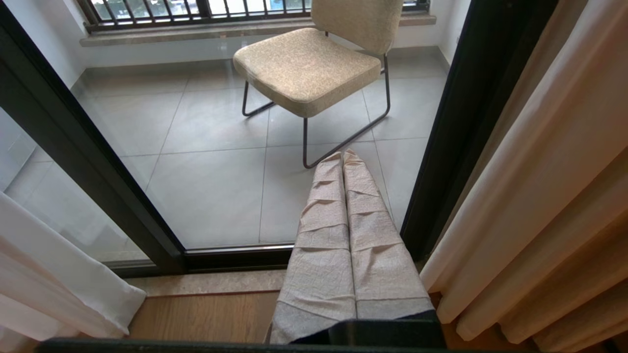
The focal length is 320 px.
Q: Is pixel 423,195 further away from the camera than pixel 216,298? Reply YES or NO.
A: NO.
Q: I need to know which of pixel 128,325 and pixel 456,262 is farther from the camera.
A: pixel 128,325
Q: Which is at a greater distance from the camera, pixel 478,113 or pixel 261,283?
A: pixel 261,283
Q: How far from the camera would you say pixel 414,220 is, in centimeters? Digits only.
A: 95.9
